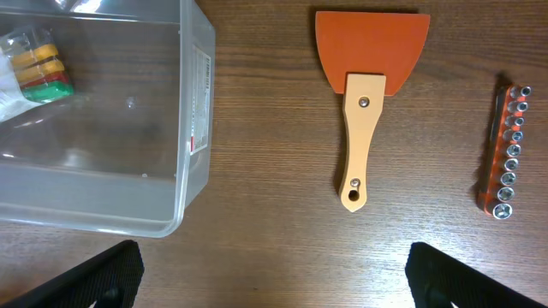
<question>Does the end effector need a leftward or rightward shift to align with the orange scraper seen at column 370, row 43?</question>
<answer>Right.</answer>
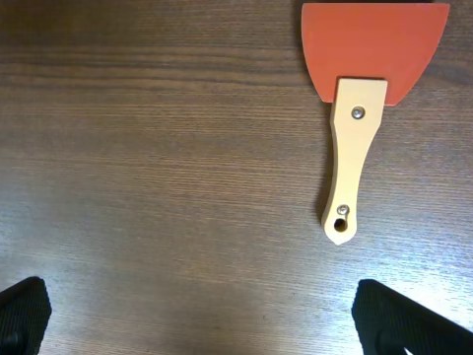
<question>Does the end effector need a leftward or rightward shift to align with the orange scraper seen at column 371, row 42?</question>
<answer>Right.</answer>
